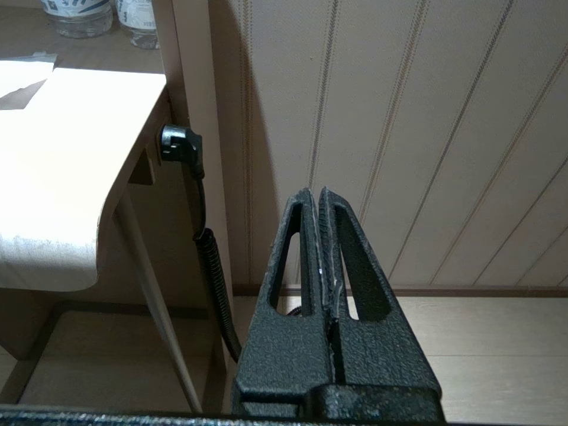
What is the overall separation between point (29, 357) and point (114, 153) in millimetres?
980

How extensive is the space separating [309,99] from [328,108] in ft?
0.13

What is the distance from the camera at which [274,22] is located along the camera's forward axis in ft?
1.79

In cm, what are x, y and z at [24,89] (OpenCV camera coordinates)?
(-24.0, -11.4, 35.0)

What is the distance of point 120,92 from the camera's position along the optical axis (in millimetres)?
356

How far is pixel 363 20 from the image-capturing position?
0.54 m

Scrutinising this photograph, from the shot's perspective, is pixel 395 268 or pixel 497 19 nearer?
pixel 497 19

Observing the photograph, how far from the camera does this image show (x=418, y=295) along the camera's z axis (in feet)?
3.51

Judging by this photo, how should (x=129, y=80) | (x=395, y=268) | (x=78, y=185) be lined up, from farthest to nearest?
1. (x=395, y=268)
2. (x=129, y=80)
3. (x=78, y=185)

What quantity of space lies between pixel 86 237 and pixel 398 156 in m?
0.60

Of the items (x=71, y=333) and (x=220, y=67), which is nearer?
(x=220, y=67)

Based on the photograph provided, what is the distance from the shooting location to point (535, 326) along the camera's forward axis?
3.294ft

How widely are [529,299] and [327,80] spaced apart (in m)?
0.88

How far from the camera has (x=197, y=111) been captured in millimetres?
448

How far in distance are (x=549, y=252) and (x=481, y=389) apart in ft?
1.21

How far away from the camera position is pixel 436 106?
63.9 cm

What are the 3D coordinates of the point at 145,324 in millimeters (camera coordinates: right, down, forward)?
(-385, 311, 1058)

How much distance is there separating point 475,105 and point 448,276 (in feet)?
1.78

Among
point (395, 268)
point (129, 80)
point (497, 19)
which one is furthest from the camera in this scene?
point (395, 268)

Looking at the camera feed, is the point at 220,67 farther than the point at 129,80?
Yes

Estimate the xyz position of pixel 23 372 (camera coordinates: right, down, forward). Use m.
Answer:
(-0.671, 0.411, 0.969)

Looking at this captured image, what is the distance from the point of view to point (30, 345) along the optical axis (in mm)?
996

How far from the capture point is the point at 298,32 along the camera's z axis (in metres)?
0.56
